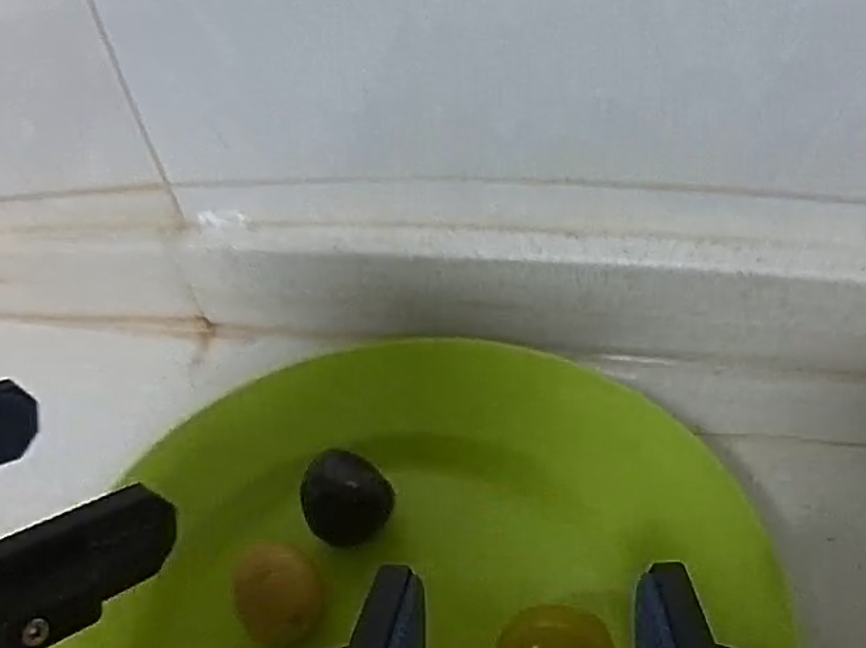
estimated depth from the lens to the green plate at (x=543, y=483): 237 mm
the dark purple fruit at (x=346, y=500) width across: 27 mm
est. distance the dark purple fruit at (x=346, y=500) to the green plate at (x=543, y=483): 58 mm
